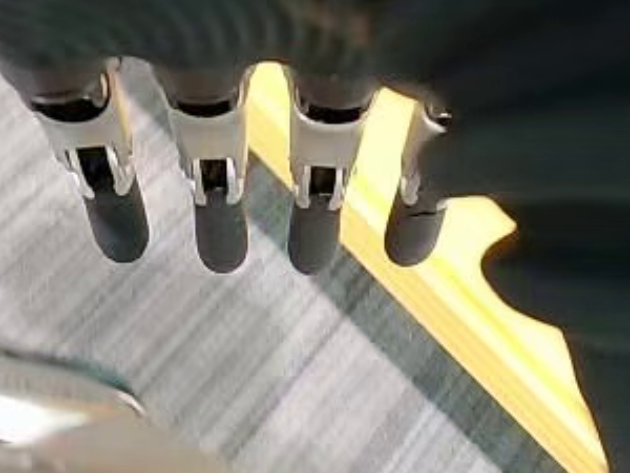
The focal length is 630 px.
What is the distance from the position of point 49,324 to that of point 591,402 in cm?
53.9

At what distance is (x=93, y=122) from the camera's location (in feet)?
0.433

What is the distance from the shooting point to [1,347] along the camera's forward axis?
0.534m

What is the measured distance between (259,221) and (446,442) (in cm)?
29.2

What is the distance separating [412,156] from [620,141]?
0.250ft

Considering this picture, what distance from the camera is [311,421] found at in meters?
0.584

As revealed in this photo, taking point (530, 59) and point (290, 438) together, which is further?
point (290, 438)

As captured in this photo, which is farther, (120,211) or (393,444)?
(393,444)

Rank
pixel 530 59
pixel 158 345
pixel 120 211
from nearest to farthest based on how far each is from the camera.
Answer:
pixel 530 59 < pixel 120 211 < pixel 158 345

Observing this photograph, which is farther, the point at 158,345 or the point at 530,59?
the point at 158,345

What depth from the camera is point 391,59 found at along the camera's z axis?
74 millimetres

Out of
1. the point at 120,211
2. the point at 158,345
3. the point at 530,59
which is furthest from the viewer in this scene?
the point at 158,345

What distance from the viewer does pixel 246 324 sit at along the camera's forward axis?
0.593m

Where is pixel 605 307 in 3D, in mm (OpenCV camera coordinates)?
(32, 8, 70)

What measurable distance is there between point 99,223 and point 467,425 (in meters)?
0.562

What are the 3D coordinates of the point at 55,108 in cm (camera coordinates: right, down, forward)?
(-4.9, -2.3, 12.5)

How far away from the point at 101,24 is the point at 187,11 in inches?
0.51

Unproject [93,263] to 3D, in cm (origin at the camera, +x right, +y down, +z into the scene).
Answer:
(-20.1, 2.6, 57.5)

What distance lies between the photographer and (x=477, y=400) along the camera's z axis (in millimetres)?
651

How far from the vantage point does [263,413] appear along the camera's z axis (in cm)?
57.1

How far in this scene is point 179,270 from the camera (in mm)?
587

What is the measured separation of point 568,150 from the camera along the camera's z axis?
0.214 ft
